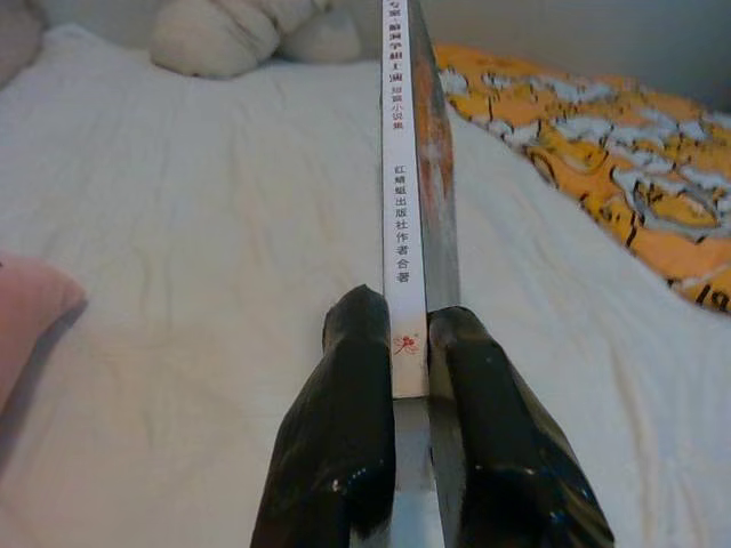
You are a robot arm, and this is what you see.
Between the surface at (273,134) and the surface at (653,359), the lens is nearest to the surface at (653,359).
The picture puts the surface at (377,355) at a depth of 2.9 inches.
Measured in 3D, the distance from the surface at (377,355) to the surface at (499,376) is 0.7 inches.
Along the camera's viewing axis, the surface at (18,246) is 16.5 inches out.
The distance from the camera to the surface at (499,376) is 2.7 inches.
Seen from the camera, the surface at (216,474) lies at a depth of 10.9 inches.
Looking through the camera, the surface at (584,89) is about 44.1 inches away.
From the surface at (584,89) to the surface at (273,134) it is 32.5 inches.
